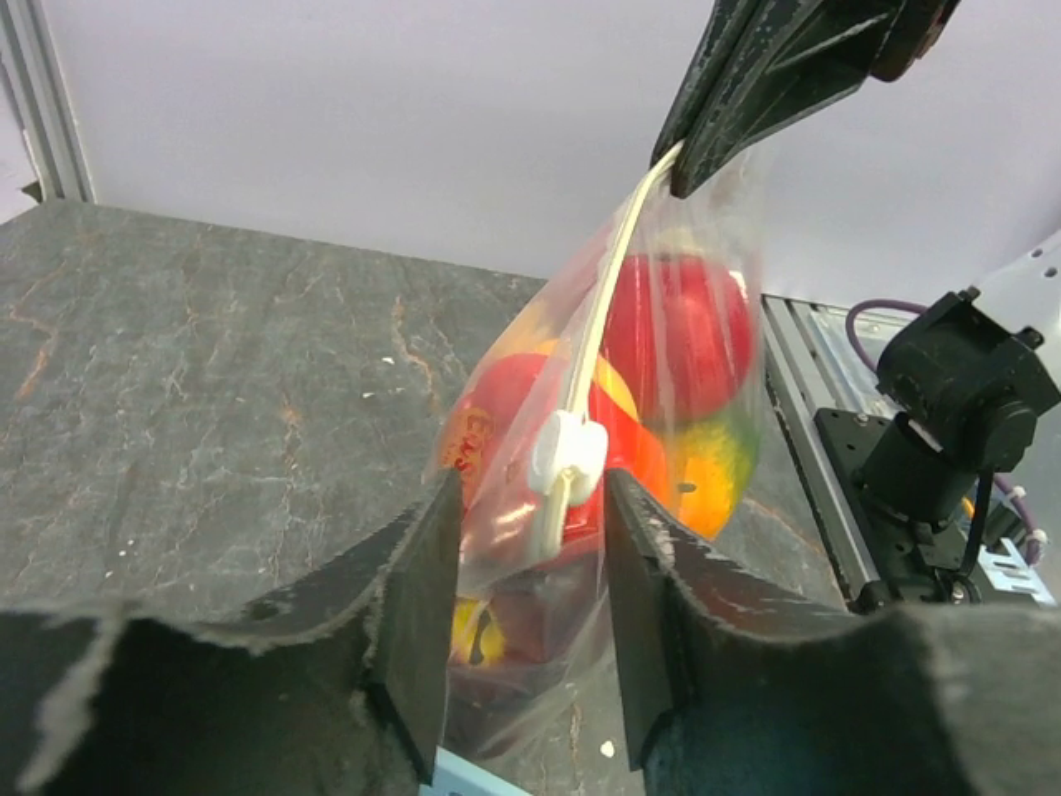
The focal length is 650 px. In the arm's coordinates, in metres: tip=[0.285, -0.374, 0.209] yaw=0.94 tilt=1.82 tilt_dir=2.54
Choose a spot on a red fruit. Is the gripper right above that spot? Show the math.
Red fruit: pixel (680, 335)
Going straight down, the gripper lands at: (530, 480)
Offset right in the picture ≈ 0.045 m
Offset up in the picture ≈ 0.061 m
Picture right, in the arm's axes = (cos(yaw), sin(yaw)) = (cos(0.94), sin(0.94)) = (0.590, 0.808)
Picture up, in the arm's axes = (-sin(yaw), cos(yaw)) = (-0.808, 0.590)
Move = offset right × picture right + offset up × picture up = 0.045 × (0.590, 0.808) + 0.061 × (-0.808, 0.590) = (-0.023, 0.072) m
Target = tip + move = (0.285, -0.374) + (-0.023, 0.072) = (0.262, -0.302) m
Length of the move = √((-0.023)² + 0.072²) = 0.076 m
Lined up (within 0.02 m)? 0.076 ≥ 0.02, so no
